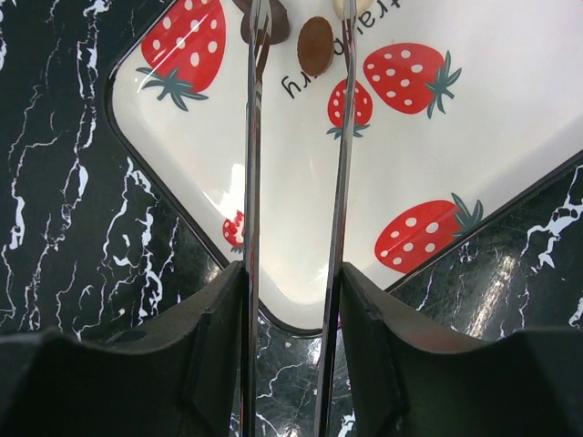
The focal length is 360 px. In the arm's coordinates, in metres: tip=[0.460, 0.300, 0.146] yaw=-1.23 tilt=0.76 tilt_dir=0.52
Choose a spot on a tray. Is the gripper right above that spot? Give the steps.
Tray: pixel (470, 93)
Going straight down, the gripper lands at: (322, 227)
Error right in the picture ≈ 0.101 m
Error up in the picture ≈ 0.094 m
Picture right, in the arm's axes = (cos(yaw), sin(yaw)) = (cos(-1.23), sin(-1.23)) = (0.334, -0.942)
Picture up, in the arm's axes = (-sin(yaw), cos(yaw)) = (0.942, 0.334)
Move = error right · picture right + error up · picture up = 0.101 · (0.334, -0.942) + 0.094 · (0.942, 0.334) = (0.122, -0.064) m
New position = tip + move = (0.460, 0.300) + (0.122, -0.064) = (0.582, 0.236) m
Length of the move = √(0.122² + (-0.064)²) = 0.138 m
Lined up (within 0.02 m)? 0.138 ≥ 0.02, so no
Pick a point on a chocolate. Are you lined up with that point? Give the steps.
Chocolate: pixel (316, 35)
Going straight down, the gripper lands at: (322, 227)
Error right in the picture ≈ -0.003 m
Error up in the picture ≈ 0.136 m
Picture right, in the arm's axes = (cos(yaw), sin(yaw)) = (cos(-1.23), sin(-1.23)) = (0.334, -0.942)
Picture up, in the arm's axes = (-sin(yaw), cos(yaw)) = (0.942, 0.334)
Move = error right · picture right + error up · picture up = -0.003 · (0.334, -0.942) + 0.136 · (0.942, 0.334) = (0.127, 0.048) m
New position = tip + move = (0.460, 0.300) + (0.127, 0.048) = (0.587, 0.348) m
Length of the move = √(0.127² + 0.048²) = 0.136 m
Lined up (within 0.02 m)? 0.136 ≥ 0.02, so no
